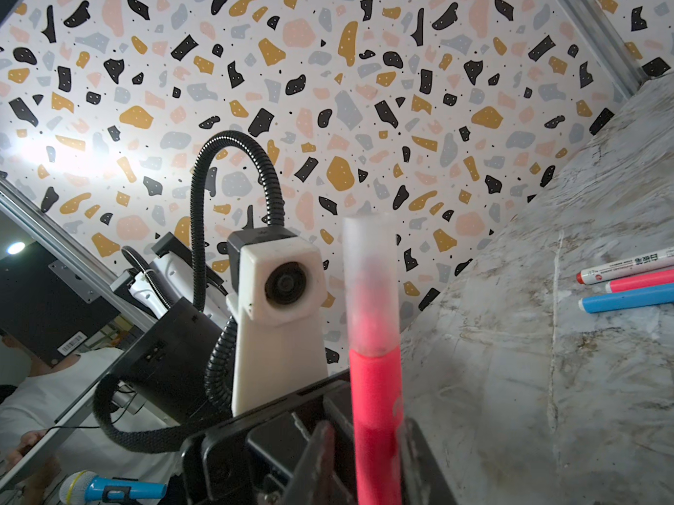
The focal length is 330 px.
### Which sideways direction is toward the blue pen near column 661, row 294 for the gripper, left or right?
right

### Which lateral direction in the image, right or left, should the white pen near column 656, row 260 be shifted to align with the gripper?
left

